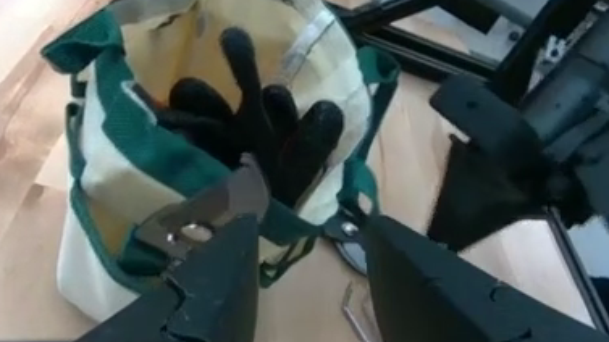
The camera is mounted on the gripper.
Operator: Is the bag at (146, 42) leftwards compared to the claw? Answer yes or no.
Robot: Yes.
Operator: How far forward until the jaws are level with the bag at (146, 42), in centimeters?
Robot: 14.8
